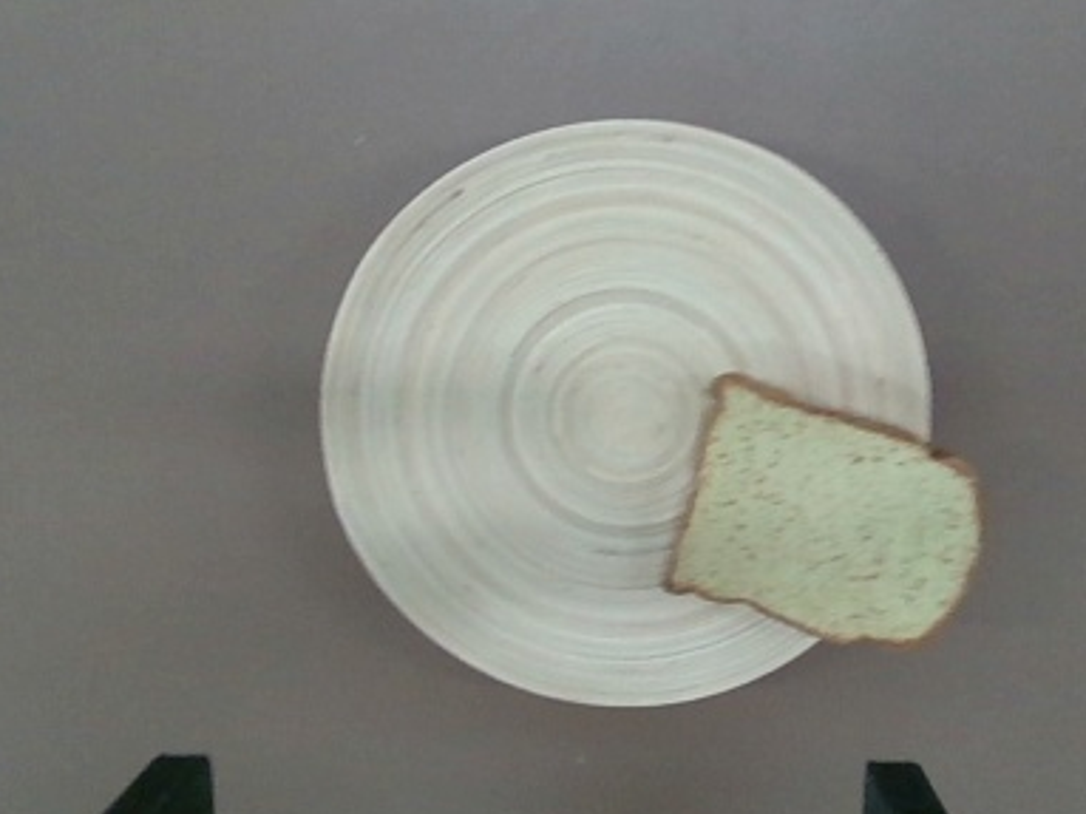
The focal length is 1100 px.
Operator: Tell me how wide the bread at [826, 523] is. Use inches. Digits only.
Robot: 5.5
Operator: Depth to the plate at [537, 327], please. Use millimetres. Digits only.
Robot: 556
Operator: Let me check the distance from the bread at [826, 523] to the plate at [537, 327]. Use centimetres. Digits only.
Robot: 17.3
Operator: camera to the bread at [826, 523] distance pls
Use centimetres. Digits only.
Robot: 53.7
